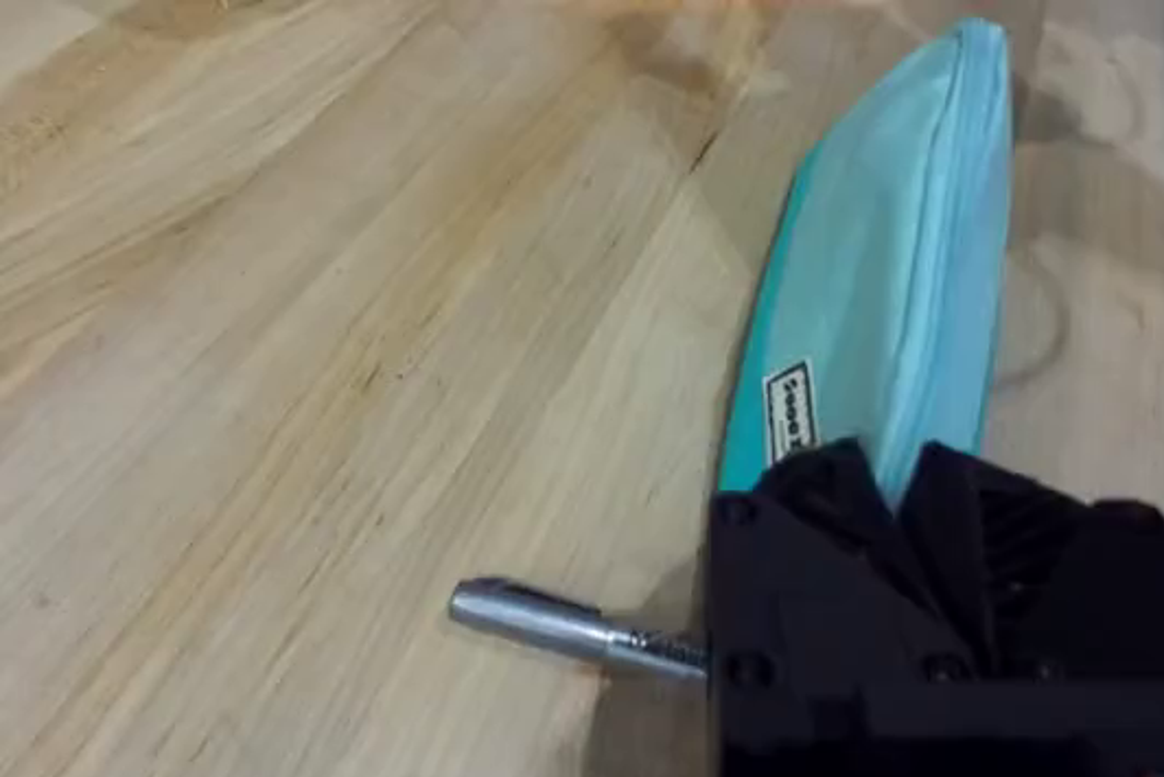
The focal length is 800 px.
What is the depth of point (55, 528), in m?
0.215
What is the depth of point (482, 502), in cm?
24.6
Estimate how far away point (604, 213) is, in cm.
31.7
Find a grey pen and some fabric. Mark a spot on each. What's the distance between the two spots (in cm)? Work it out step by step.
Grey pen: pixel (497, 605), depth ≈ 22.0 cm
Fabric: pixel (871, 329), depth ≈ 21.3 cm
Offset in the image plane ≈ 12.7 cm
Depth offset = 22.0 − 21.3 = 0.7 cm
Straight-line distance = √(offset in the image plane² + depth offset²) = √(12.7² + 0.7²) = 12.7 cm
